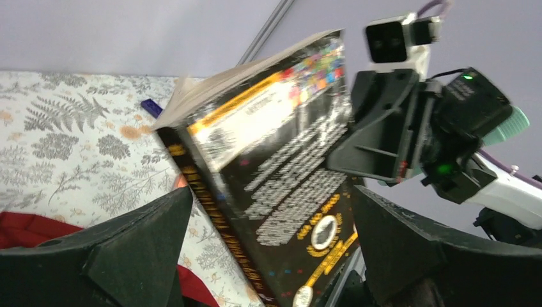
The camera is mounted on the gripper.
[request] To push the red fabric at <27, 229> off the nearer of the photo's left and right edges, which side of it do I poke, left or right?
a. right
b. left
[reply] a. right
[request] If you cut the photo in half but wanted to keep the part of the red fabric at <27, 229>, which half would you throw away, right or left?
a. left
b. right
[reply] b. right
